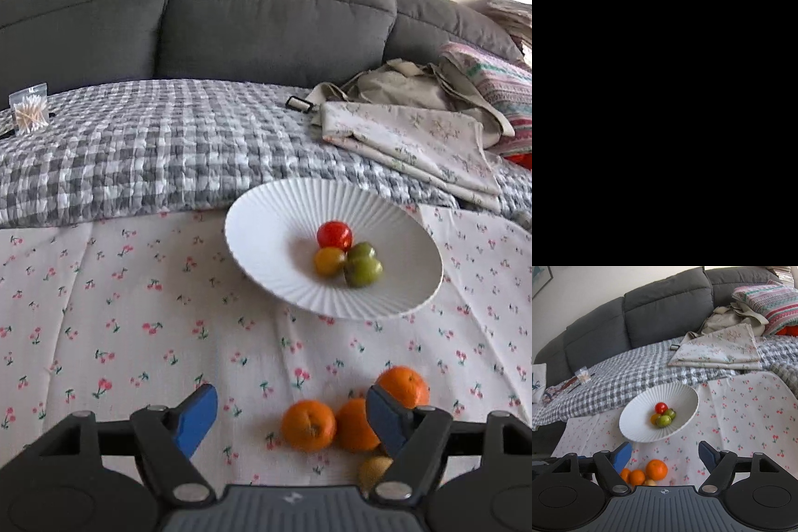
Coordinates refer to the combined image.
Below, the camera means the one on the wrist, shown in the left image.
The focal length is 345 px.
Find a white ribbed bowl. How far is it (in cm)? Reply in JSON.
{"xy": [260, 240], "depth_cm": 32.1}
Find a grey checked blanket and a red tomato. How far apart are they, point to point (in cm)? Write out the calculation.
Grey checked blanket: at (158, 148), depth ~ 35.7 cm
Red tomato: at (335, 235), depth ~ 32.8 cm
Difference across the image ~ 23.4 cm
Depth difference = 35.7 - 32.8 = 2.9 cm
Distance = sqrt(difference across the image**2 + depth difference**2) = sqrt(23.4**2 + 2.9**2) = 23.6 cm
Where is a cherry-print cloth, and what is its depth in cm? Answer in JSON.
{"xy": [89, 333], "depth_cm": 25.3}
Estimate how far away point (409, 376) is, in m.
0.232
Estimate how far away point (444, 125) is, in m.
0.516
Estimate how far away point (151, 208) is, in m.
0.350
